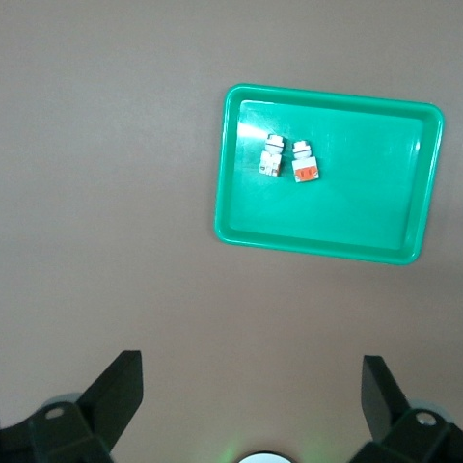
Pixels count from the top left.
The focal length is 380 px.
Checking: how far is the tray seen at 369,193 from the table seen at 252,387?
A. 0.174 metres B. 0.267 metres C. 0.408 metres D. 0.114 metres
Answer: C
